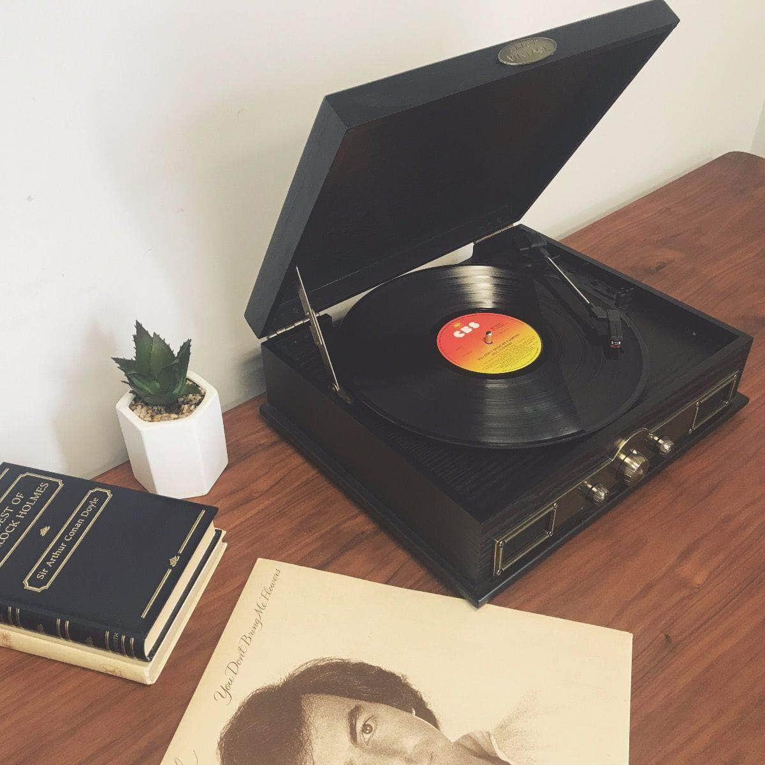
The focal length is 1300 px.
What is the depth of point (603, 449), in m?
1.140
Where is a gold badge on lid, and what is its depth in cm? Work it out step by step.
Pixel: (527, 51)
Edges: (498, 57), (557, 43)
Size in pixels = sqrt((557 - 498)^2 + (57 - 43)^2) = 61 px
True size ≈ 4.9 cm
Depth = focal length * true size / size in pixels = 1300 * 4.9 / 61 = 104.4 cm
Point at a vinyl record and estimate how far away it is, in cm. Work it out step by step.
Pixel: (481, 368)
Edges: (336, 334), (644, 382)
Size in pixels = sqrt((644 - 336)^2 + (382 - 334)^2) = 312 px
True size ≈ 29.0 cm
Depth = focal length * true size / size in pixels = 1300 * 29.0 / 312 = 120.8 cm
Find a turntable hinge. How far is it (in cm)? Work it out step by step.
Pixel: (319, 336)
Edges: (294, 268), (348, 402)
Size in pixels = sqrt((348 - 294)^2 + (402 - 268)^2) = 144 px
True size ≈ 13.1 cm
Depth = focal length * true size / size in pixels = 1300 * 13.1 / 144 = 118.3 cm
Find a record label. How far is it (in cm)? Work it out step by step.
Pixel: (489, 343)
Edges: (436, 339), (540, 347)
Size in pixels = sqrt((540 - 436)^2 + (347 - 339)^2) = 104 px
True size ≈ 10.0 cm
Depth = focal length * true size / size in pixels = 1300 * 10.0 / 104 = 125.0 cm
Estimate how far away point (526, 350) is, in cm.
123.0
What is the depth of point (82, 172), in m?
1.101
